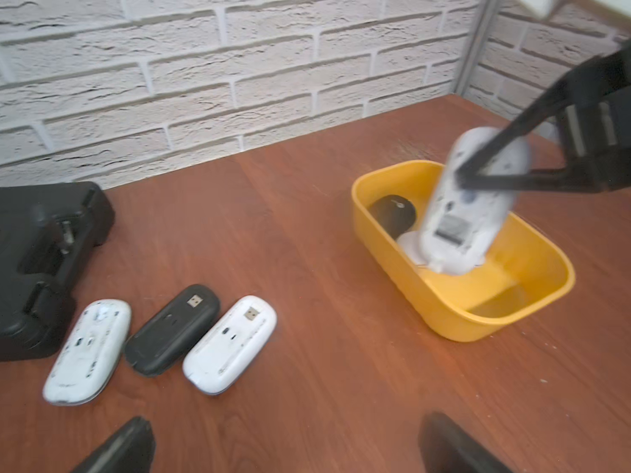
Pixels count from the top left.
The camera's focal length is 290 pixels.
Question: A tight bounding box around the clean white mouse located at (230, 346) must grow to also include the scuffed white mouse located at (89, 352). Which side edge has to be pushed outward, the right or left one?
Answer: left

Question: If the scuffed white mouse located at (89, 352) and the clean white mouse located at (230, 346) were packed into a tray keeping their left-to-right order from the photo, which end would the scuffed white mouse located at (89, 352) go in, right or left?
Answer: left

Question: If the robot kept only the right half of the image, would the flat black mouse located at (173, 329) still be visible?
Answer: no

